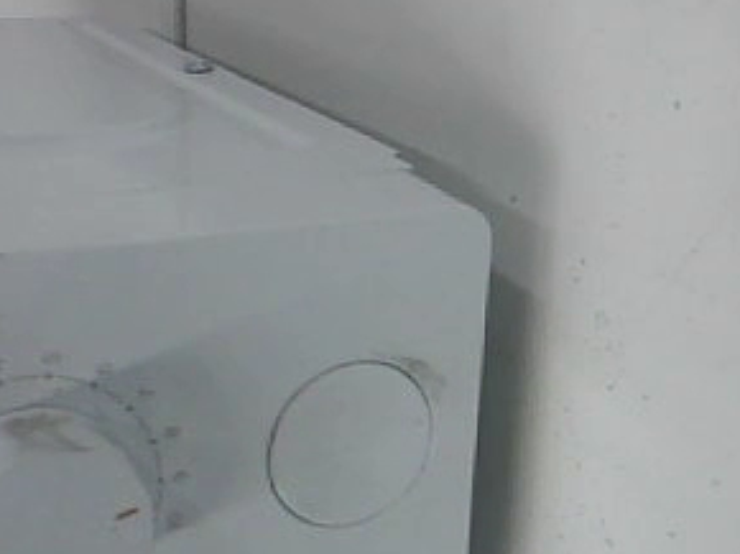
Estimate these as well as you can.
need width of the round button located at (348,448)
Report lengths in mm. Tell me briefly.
Close to 35 mm.

